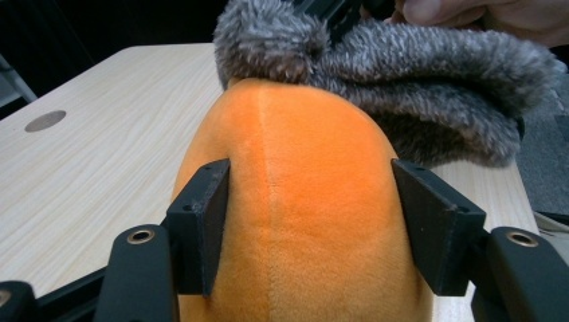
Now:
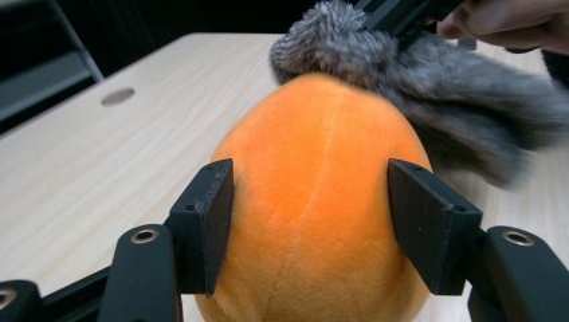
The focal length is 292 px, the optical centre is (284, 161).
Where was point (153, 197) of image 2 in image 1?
[91, 232]
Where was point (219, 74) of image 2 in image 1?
[161, 88]
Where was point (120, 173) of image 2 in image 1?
[50, 208]
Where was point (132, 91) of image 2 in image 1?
[63, 114]
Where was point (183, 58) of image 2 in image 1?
[121, 73]
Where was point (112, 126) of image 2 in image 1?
[40, 155]
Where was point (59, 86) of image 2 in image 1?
out of view
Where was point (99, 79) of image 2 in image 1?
[34, 102]
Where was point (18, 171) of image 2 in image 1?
out of view
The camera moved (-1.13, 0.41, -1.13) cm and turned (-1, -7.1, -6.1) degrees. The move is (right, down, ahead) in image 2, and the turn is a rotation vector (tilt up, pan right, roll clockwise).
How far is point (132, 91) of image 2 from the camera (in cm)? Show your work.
Match in image 1: (63, 114)
Lens distortion: small
Without the rotation = (63, 114) rotated by (1, 7.1, 6.1) degrees = (120, 93)
Parallax in x = 120 - 132 = -12 px
Pixels from centre = 120 - 284 = -164 px
Depth = (focal length × move right - pixels from centre × move ahead) / parallax = (292 × (-1.13) - (-164) × (-1.13)) / (-12) = (-329.96 - 185.32) / (-12) = -515.28 / (-12) = 42.9 cm
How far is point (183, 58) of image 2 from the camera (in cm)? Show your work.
Match in image 1: (121, 73)
Lens distortion: small
Without the rotation = (121, 73) rotated by (1, 7.1, 6.1) degrees = (175, 58)
Parallax in x = 175 - 183 = -8 px, too small to triangulate
Depth by eye ≈ 50.4 cm
